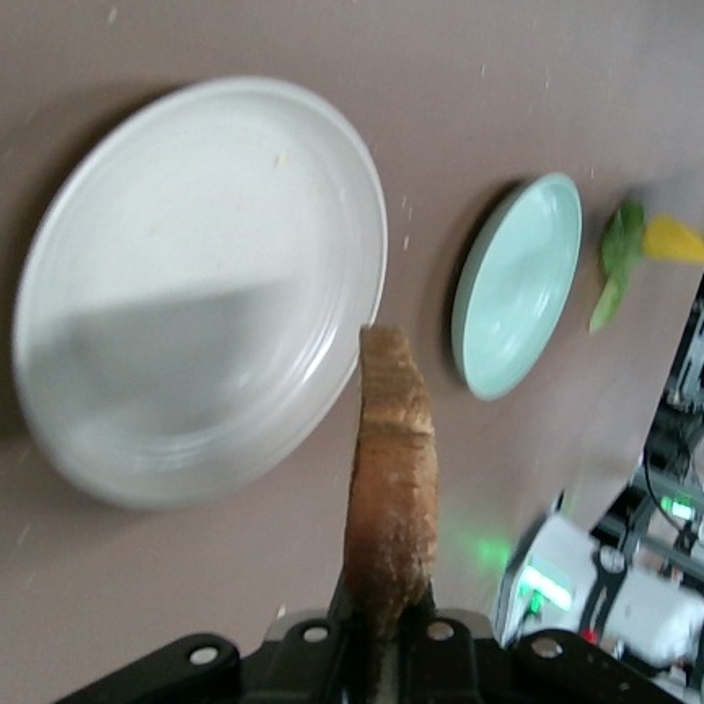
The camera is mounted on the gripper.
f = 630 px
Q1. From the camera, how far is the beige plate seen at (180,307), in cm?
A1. 28.1 cm

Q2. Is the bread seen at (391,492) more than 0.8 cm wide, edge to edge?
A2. Yes

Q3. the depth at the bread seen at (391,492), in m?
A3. 0.133 m

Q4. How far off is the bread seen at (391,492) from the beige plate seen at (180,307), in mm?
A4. 186 mm

